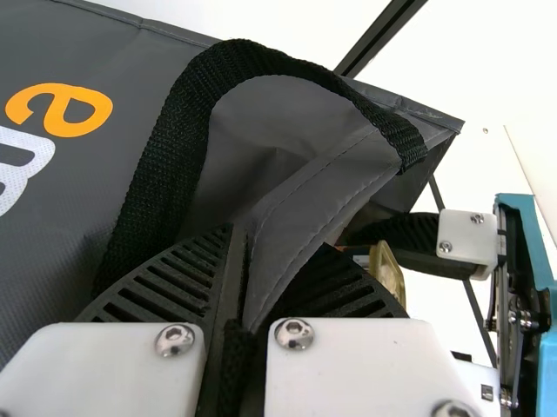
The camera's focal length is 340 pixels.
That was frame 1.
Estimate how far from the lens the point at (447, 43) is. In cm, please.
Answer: That's 43.6 centimeters.
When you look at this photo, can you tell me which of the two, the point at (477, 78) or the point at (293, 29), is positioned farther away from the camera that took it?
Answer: The point at (477, 78) is the farther one.
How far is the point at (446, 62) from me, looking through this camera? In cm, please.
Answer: It's roughly 47.7 centimeters from the lens.
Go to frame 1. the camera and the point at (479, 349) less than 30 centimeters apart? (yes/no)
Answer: no
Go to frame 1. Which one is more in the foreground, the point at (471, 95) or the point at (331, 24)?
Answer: The point at (331, 24).
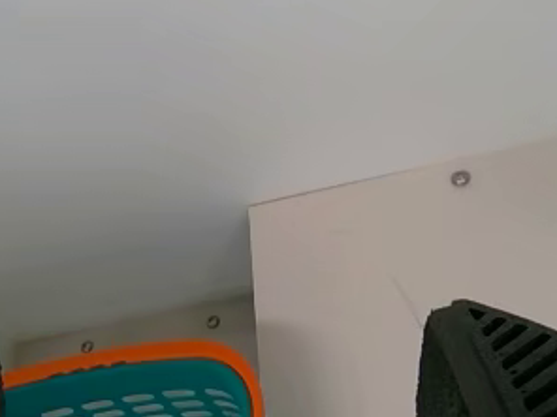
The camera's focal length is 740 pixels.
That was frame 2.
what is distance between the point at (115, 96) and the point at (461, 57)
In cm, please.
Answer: Approximately 24.2 centimeters.
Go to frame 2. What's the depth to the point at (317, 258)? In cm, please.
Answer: That's 58.8 centimeters.
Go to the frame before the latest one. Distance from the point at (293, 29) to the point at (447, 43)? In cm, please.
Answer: Approximately 21.4 centimeters.
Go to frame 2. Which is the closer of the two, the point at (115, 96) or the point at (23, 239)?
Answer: The point at (115, 96) is closer to the camera.
